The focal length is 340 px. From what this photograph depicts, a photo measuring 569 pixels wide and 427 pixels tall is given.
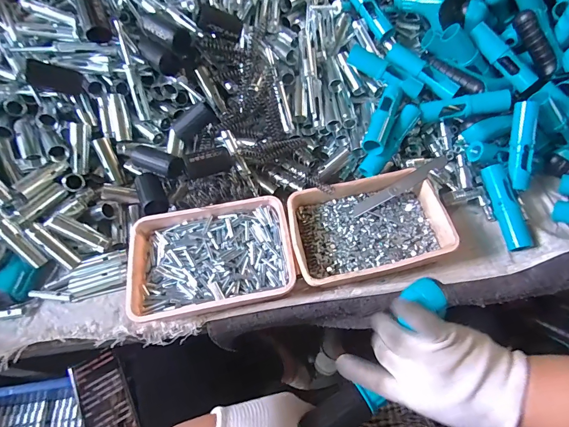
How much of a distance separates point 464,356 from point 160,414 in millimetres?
457

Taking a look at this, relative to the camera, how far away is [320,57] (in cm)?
55.0

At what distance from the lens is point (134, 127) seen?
1.738 feet

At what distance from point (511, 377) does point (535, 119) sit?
0.365m

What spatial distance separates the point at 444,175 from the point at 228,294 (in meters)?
0.356

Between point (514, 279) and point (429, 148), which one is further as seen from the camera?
point (429, 148)

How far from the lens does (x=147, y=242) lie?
0.472 meters

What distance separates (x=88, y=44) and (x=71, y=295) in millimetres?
349

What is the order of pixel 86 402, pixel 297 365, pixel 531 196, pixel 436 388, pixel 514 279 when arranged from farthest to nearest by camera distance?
pixel 297 365 > pixel 86 402 > pixel 531 196 > pixel 514 279 > pixel 436 388

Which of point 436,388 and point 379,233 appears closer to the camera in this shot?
point 436,388

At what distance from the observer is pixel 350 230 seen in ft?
1.551

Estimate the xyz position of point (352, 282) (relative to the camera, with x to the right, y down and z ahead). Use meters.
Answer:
(0.091, 0.091, 0.445)

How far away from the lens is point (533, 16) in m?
0.486

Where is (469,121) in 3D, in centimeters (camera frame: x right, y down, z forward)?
(27.2, -13.5, 48.4)

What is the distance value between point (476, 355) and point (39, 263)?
0.508 m

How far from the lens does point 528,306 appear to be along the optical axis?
640mm

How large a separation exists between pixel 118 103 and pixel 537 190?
2.072ft

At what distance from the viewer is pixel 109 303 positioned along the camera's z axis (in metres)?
0.455

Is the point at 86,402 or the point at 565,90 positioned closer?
the point at 565,90

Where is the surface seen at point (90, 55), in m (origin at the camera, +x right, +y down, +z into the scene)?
(-0.276, -0.227, 0.513)

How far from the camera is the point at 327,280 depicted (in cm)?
40.5

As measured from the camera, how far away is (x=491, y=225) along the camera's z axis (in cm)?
46.3

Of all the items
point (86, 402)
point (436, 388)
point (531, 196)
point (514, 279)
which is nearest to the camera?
point (436, 388)
